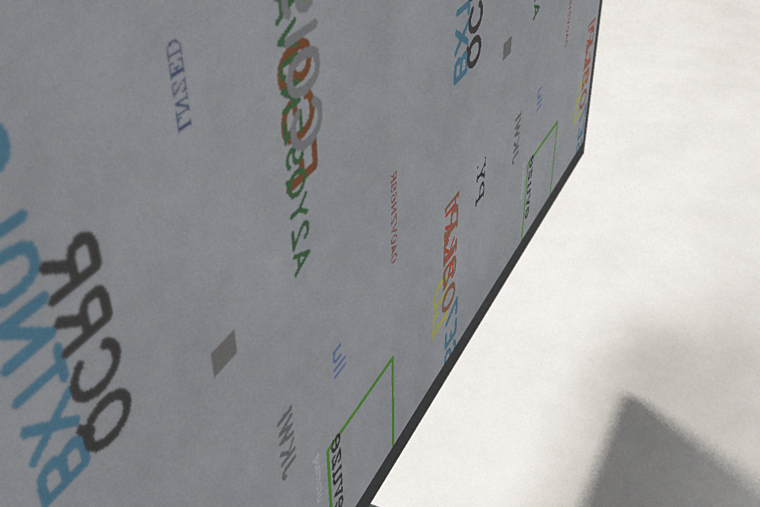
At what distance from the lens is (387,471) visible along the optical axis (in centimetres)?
32.2

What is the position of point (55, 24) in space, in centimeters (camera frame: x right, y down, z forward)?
(-4.5, -3.2, 13.2)

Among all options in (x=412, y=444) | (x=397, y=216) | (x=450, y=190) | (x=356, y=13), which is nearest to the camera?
(x=356, y=13)

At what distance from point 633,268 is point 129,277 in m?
0.537

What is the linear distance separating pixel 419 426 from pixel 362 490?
230 millimetres

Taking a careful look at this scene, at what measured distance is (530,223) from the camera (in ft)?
1.422

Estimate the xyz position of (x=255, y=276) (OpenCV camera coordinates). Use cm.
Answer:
(-2.7, 0.5, 20.3)

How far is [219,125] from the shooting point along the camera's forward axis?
0.176m

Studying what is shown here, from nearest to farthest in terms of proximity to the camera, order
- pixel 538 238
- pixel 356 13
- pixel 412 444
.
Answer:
1. pixel 356 13
2. pixel 412 444
3. pixel 538 238

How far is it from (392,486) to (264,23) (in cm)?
35.3

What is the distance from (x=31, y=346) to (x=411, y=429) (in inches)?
8.25

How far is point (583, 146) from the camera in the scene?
0.510 meters

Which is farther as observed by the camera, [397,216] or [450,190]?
[450,190]

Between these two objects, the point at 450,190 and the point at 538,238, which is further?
the point at 538,238

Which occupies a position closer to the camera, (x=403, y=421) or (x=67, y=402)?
(x=67, y=402)

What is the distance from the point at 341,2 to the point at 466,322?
18.5cm

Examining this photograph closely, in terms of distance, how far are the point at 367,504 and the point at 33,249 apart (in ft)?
0.645

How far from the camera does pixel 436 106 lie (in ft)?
0.925

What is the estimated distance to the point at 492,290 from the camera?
0.398 m

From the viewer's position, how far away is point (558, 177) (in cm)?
46.6

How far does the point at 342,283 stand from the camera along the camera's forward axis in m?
0.247

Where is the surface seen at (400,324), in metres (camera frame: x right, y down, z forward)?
(0.006, 0.022, 0.297)

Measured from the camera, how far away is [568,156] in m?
0.477
